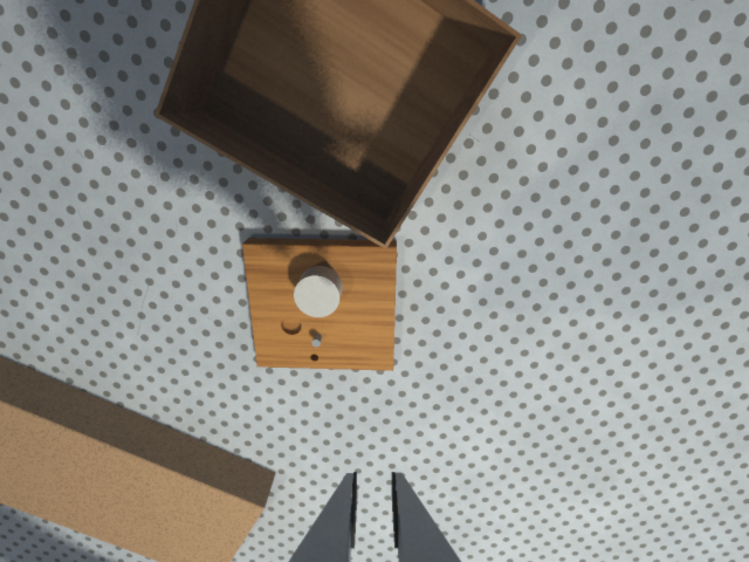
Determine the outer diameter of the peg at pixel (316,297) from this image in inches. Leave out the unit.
1
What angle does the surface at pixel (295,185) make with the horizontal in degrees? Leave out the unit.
89
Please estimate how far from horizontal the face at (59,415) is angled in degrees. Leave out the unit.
90
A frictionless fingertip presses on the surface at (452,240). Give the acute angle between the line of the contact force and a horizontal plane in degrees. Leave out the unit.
90
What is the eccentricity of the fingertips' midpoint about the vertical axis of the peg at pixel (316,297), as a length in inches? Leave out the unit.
2
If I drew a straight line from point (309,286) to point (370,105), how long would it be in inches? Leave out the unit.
4
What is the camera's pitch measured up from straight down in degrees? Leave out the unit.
23
